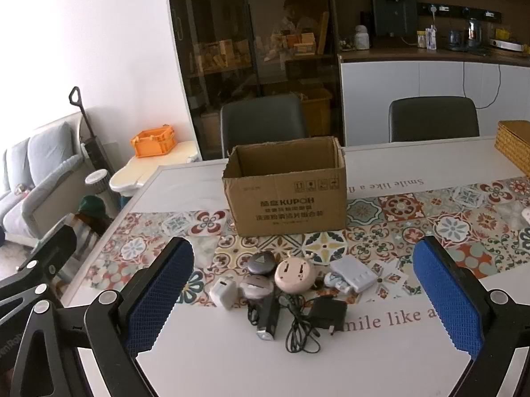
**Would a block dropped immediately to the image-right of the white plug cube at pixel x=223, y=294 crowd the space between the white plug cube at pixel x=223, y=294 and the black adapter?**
yes

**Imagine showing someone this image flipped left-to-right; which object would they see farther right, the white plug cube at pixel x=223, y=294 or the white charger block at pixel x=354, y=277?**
the white plug cube

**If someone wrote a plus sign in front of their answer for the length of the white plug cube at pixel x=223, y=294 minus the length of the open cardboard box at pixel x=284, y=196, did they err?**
yes

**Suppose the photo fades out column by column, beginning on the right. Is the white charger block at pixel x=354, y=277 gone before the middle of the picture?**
yes

